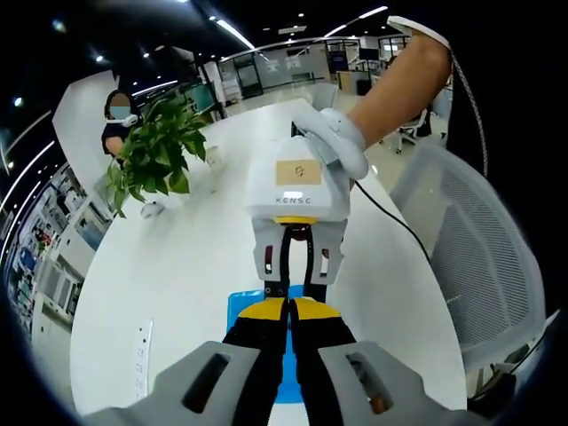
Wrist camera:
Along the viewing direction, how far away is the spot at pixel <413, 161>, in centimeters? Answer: Estimated at 33.0 centimeters.
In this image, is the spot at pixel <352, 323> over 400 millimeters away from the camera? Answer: No.
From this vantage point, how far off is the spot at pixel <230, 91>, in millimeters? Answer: About 5293 millimeters from the camera.
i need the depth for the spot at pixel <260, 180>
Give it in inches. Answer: 4.2 inches, roughly.
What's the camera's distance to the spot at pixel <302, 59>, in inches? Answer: Around 180.3 inches.
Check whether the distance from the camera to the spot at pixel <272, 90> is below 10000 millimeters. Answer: Yes.
